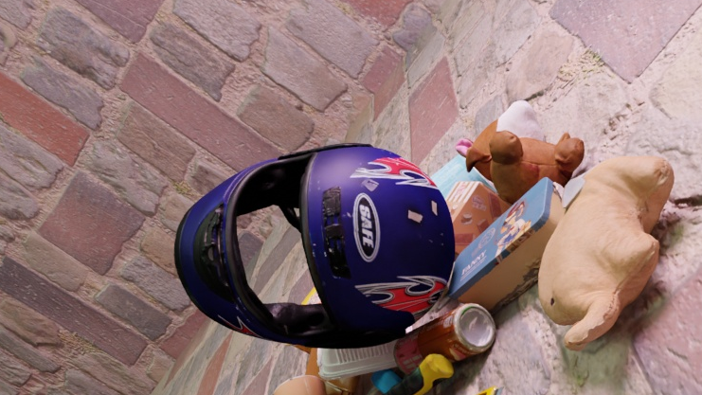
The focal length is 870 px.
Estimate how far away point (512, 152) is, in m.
1.045
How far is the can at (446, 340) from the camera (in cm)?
103.4
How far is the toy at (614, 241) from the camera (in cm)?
79.0
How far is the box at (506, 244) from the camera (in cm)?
100.7
